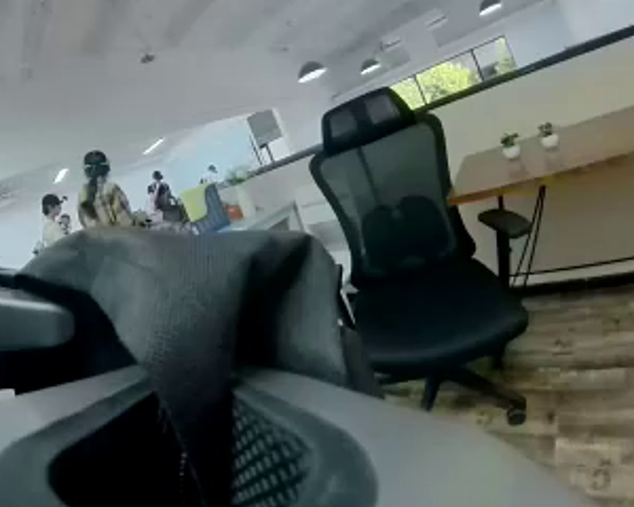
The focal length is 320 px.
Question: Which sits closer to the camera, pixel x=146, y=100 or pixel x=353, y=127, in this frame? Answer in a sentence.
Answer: In the comparison between pixel x=146, y=100 and pixel x=353, y=127, the closer to the camera is pixel x=353, y=127.

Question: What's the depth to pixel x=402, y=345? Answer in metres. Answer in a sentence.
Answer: Pixel x=402, y=345 has a depth from the camera of 0.99 metres.

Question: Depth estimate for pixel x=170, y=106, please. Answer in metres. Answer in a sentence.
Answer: Pixel x=170, y=106 has a depth from the camera of 3.98 metres.

